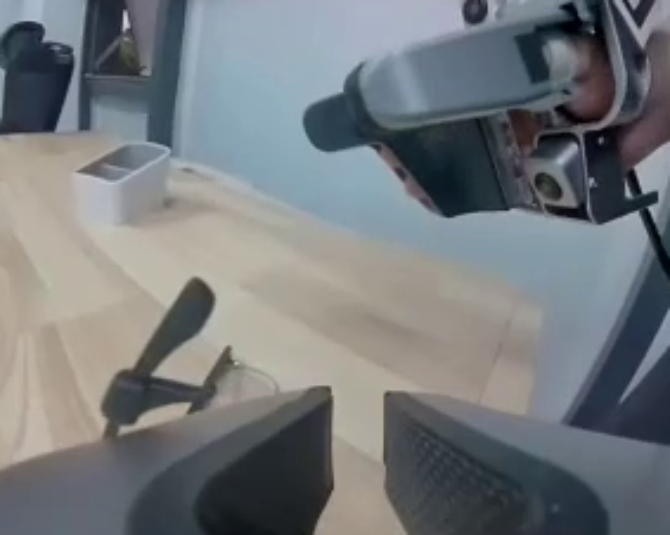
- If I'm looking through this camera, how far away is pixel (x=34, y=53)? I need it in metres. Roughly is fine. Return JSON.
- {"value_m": 0.90}
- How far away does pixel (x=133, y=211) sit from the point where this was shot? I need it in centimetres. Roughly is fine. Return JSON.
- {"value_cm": 46}
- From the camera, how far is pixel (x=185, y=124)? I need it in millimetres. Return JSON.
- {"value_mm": 1406}
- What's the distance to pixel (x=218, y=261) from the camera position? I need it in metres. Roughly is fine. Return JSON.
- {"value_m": 0.40}
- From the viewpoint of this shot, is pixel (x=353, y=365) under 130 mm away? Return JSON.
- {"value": false}
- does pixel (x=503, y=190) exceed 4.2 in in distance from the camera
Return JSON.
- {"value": true}
